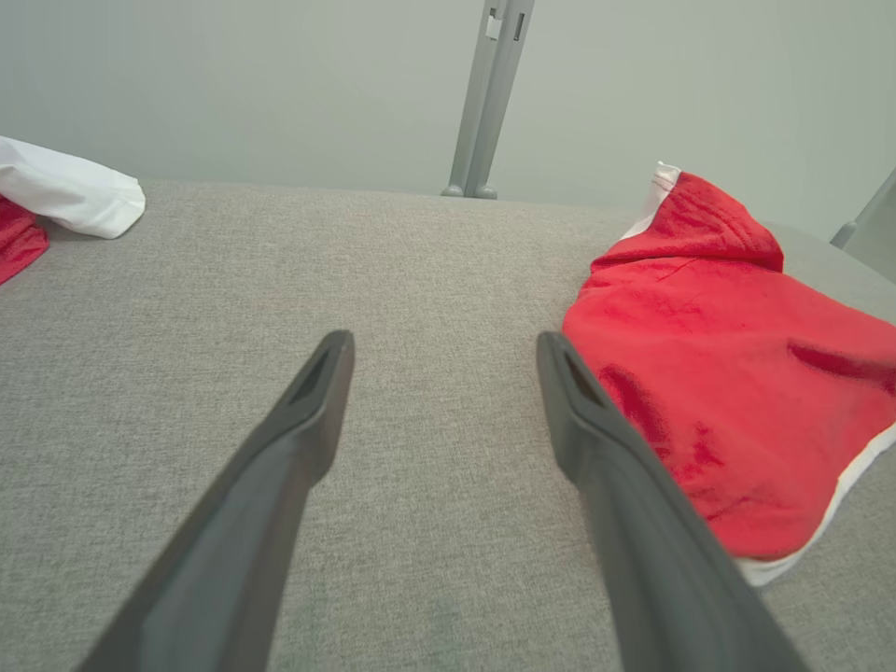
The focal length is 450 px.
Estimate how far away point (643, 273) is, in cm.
28.4
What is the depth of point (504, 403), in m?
0.233
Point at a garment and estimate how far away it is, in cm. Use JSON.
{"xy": [764, 426], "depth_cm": 20.9}
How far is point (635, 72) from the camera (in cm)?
67.4
